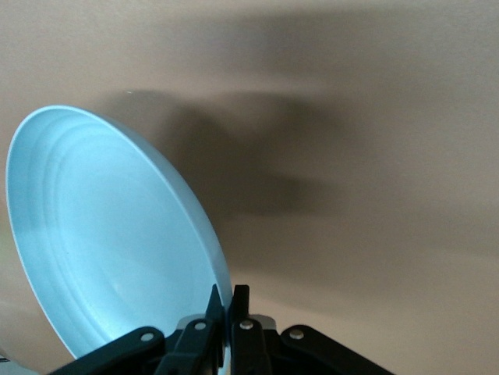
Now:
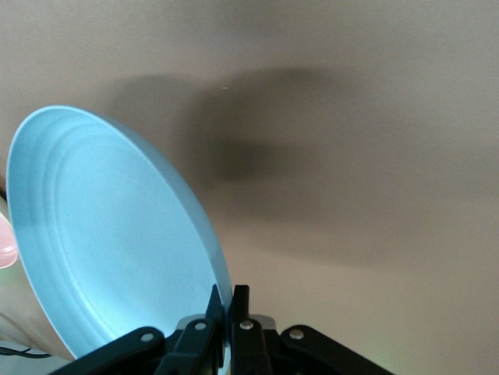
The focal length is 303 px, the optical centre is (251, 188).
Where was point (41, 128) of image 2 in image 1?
moved
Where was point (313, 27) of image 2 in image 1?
[203, 32]
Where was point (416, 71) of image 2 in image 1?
[305, 83]
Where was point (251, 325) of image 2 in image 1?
on the gripper
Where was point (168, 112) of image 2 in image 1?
hidden
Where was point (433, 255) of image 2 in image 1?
[348, 289]
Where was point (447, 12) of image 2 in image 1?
[325, 23]
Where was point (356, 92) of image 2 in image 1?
[251, 103]
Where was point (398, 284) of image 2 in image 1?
[319, 318]
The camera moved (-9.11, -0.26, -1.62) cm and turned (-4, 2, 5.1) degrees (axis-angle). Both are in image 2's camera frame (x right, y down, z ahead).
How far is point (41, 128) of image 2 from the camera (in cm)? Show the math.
In image 1: it moved, so can't triangulate
Depth ≈ 17.1 cm
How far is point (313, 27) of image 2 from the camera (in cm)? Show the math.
In image 1: (203, 32)
Lens distortion: small
Corrected for the turn = (203, 32) rotated by (4, -2, -5.1) degrees = (175, 9)
Parallax in x = 175 − 313 = -138 px
Pixels from centre = 175 − 251 = -76 px
Depth = (focal length × move right − pixels from centre × move ahead) ÷ parallax = (303 × (-9.11) − (-76) × (-1.62)) ÷ (-138) = (-2760.33 − 123.12) ÷ (-138) = -2883.45 ÷ (-138) = 20.9 cm
